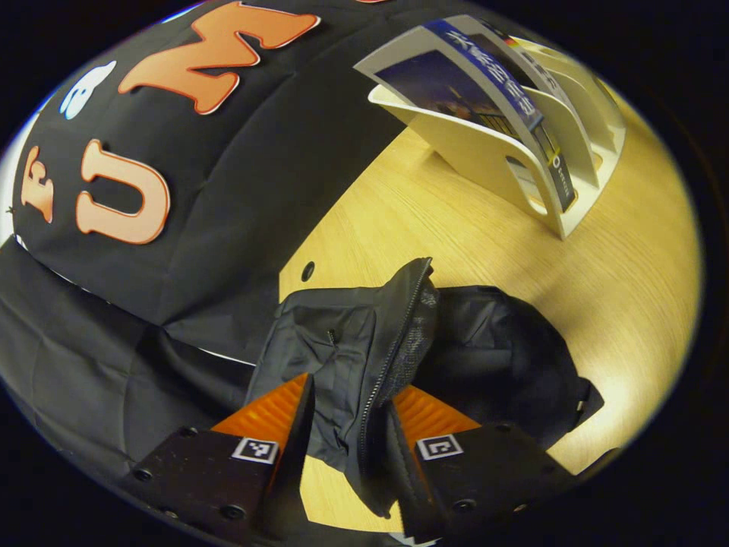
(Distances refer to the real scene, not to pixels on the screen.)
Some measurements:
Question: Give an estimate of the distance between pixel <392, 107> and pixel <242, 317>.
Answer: ~38.8 inches

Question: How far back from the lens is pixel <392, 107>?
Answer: ~9.3 inches

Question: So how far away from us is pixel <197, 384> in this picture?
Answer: ~27.4 inches

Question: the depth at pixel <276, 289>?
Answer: ~33.9 inches

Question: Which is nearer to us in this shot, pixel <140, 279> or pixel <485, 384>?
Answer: Pixel <485, 384>

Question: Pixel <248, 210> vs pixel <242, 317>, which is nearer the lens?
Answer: Pixel <248, 210>

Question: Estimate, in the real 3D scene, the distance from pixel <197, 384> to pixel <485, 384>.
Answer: ~39.1 inches

